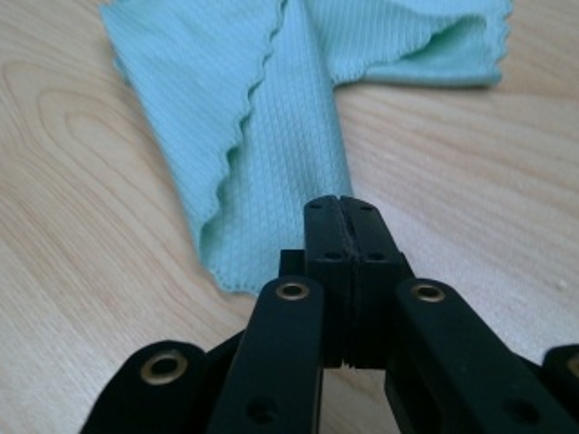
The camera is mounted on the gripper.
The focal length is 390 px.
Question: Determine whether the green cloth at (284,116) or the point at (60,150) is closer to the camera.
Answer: The green cloth at (284,116).

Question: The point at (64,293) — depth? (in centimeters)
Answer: Approximately 12.4 cm.

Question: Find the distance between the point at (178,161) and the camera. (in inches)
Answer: Approximately 4.9 in.

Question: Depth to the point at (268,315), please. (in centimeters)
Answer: Approximately 6.4 cm.

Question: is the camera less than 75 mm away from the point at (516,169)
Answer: No.

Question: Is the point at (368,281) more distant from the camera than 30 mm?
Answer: Yes.

